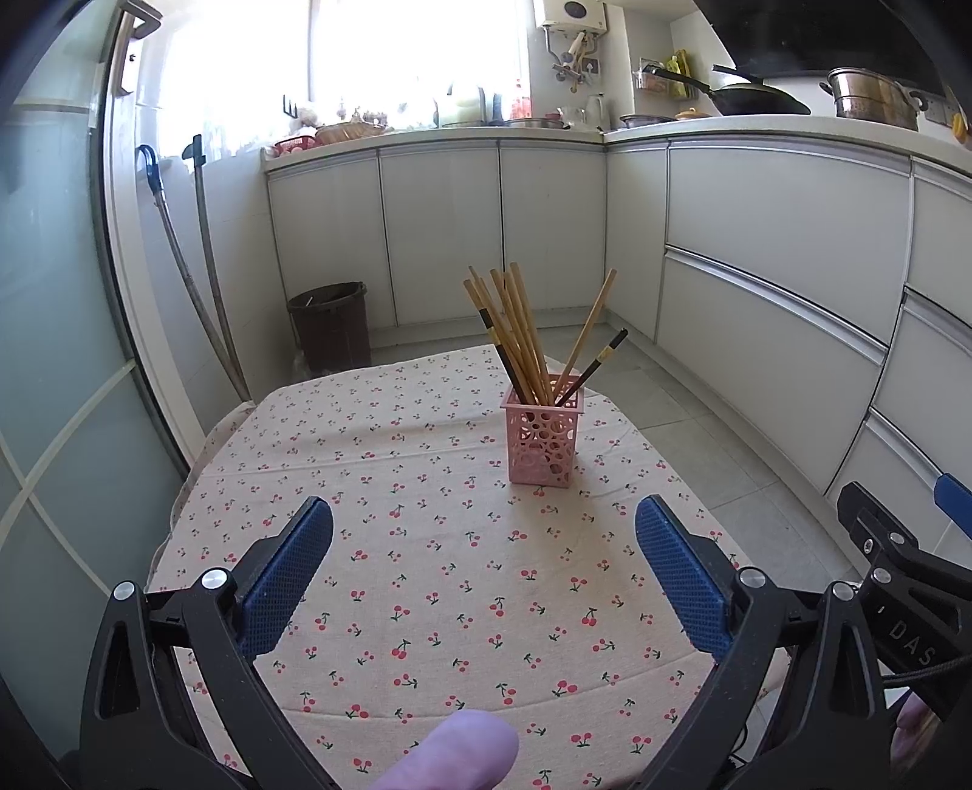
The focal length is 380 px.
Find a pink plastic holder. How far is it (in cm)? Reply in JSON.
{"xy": [541, 434], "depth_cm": 35.9}
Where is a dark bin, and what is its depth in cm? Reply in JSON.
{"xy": [328, 316], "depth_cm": 98.3}
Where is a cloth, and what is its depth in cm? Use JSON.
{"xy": [460, 588], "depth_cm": 29.0}
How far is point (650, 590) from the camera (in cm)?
26.9
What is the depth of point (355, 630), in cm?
25.1
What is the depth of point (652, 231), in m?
0.994
